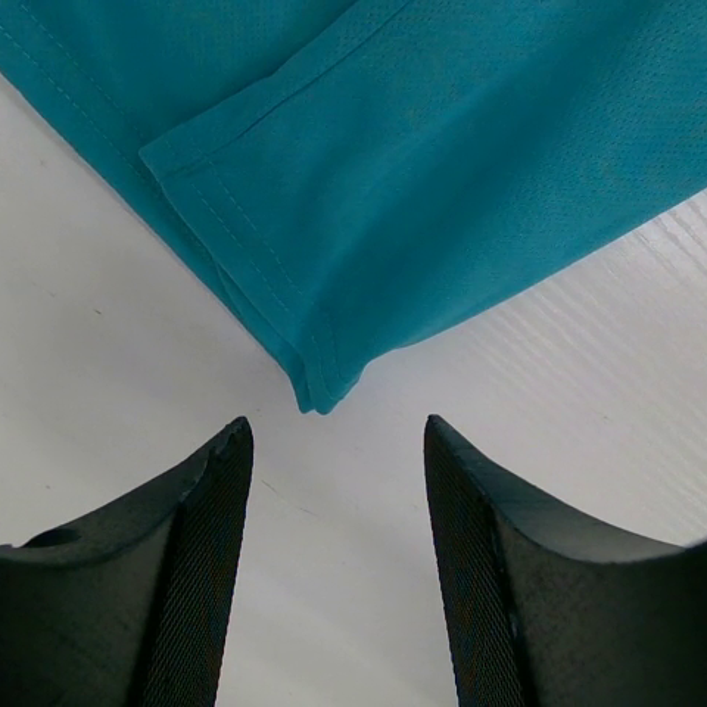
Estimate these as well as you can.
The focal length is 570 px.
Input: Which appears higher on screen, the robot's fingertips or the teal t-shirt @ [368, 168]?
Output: the teal t-shirt @ [368, 168]
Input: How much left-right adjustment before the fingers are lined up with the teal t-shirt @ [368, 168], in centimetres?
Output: 1.0 right
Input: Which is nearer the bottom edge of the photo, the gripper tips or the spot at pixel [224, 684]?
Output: the spot at pixel [224, 684]
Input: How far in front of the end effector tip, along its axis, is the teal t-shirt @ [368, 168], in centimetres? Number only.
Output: 6.6
